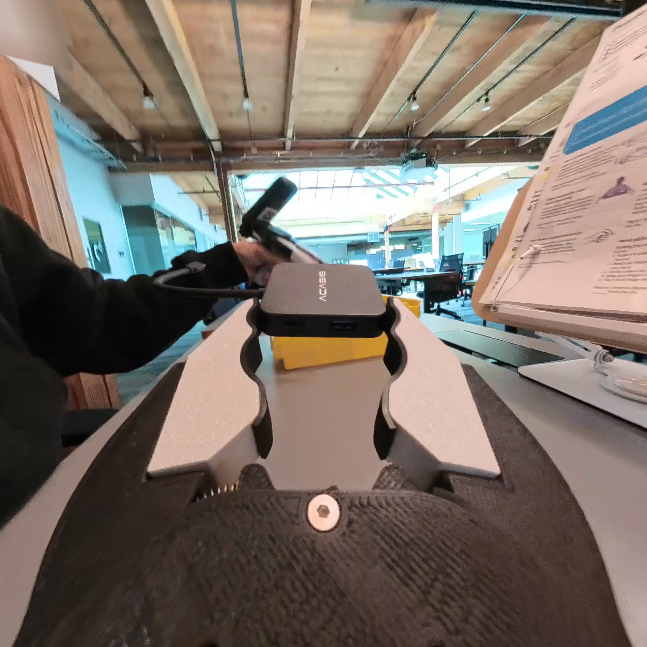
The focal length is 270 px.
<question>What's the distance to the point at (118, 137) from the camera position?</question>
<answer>4.39 m.</answer>
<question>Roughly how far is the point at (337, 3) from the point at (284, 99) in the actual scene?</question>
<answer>1.51 m.</answer>
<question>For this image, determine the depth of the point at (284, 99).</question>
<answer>3.98 m.</answer>
